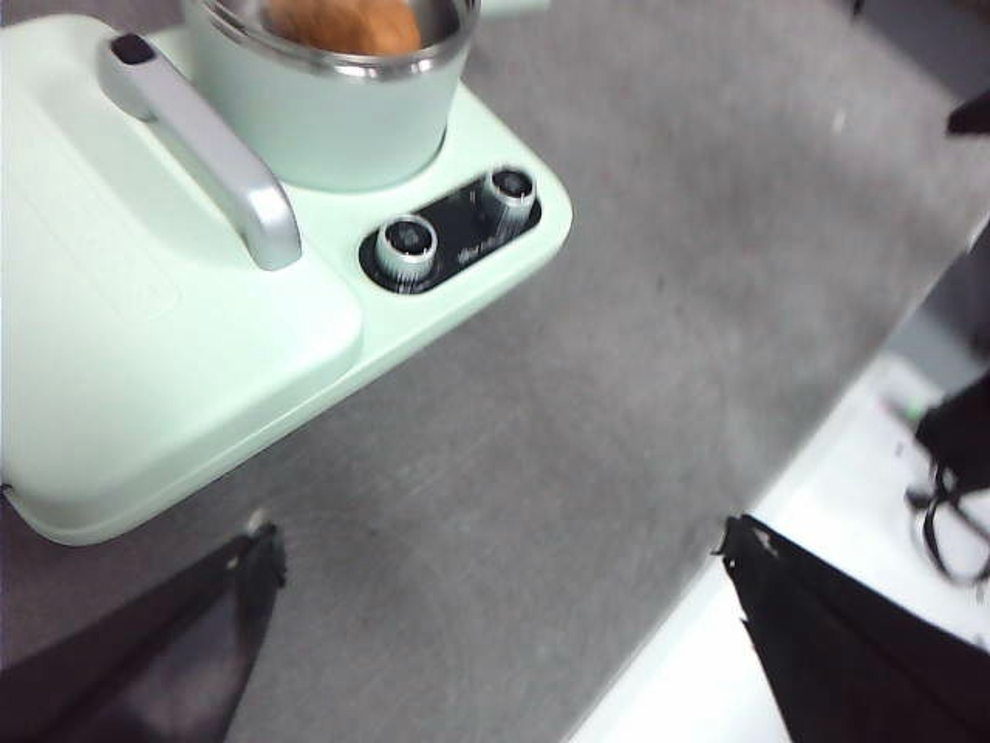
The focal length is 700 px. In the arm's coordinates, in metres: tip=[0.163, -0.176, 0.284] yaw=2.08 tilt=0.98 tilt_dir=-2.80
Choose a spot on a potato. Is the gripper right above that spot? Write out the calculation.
Potato: at (344, 23)
Where the gripper would land: (382, 741)
Gap right in the picture ≈ -0.064 m
Gap up in the picture ≈ 0.328 m
Picture right, in the arm's axes = (cos(yaw), sin(yaw)) = (cos(2.08), sin(2.08)) = (-0.487, 0.873)
Picture up, in the arm's axes = (-sin(yaw), cos(yaw)) = (-0.873, -0.487)
Move = gap right · picture right + gap up · picture up = -0.064 · (-0.487, 0.873) + 0.328 · (-0.873, -0.487) = (-0.255, -0.216) m
New position = tip + move = (0.163, -0.176) + (-0.255, -0.216) = (-0.092, -0.392) m
Distance to move = √((-0.255)² + (-0.216)²) = 0.334 m
Lined up (within 0.02 m)? 0.334 ≥ 0.02, so no
